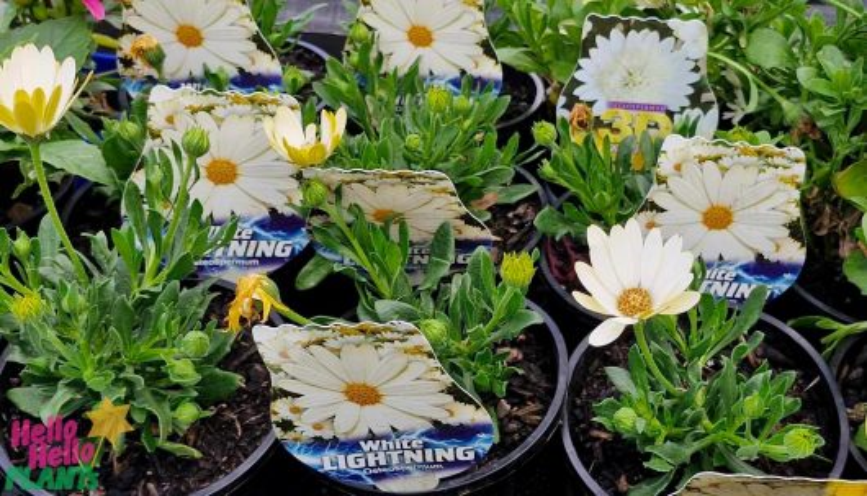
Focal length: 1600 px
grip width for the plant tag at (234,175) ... 11.1 centimeters
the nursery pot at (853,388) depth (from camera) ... 89.2 centimeters
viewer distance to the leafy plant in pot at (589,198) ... 88.7 centimeters
